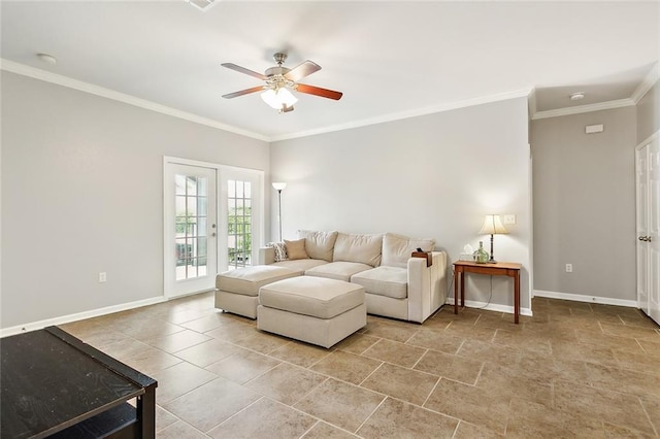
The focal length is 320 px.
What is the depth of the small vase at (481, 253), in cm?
385.6
